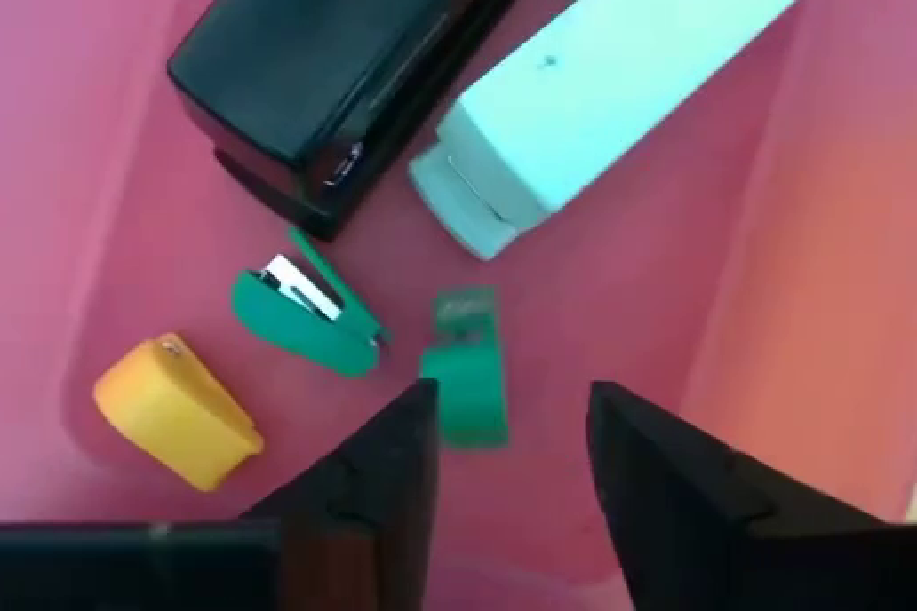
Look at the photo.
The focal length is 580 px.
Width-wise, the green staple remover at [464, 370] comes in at 18mm.
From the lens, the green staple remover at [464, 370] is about 124mm away.
